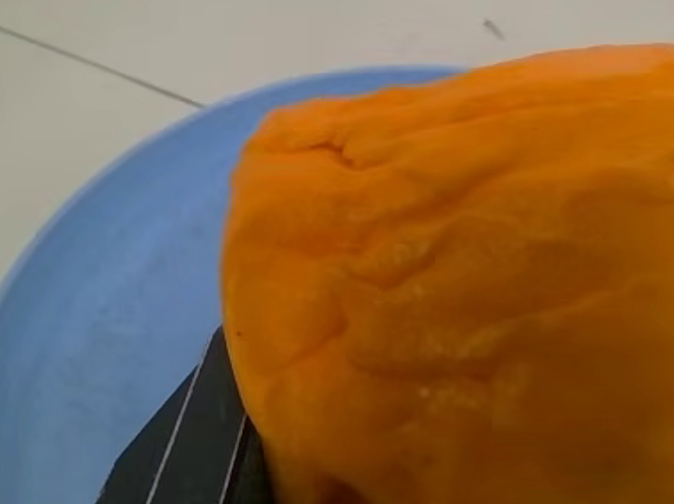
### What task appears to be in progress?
Handling a soft item over a plate

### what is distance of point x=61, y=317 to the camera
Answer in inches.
about 7.0 in

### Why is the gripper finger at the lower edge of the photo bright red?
The gripper finger is not bright red; it is dark, with thin pale lines.

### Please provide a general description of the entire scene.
A large orange item with a soft, creased surface fills much of the view, with a round plate-like surface in blue beneath or behind it. A dark gripper finger with thin pale lines is visible at the lower left, and a pale floor or tabletop with a dark seam lies in the background.

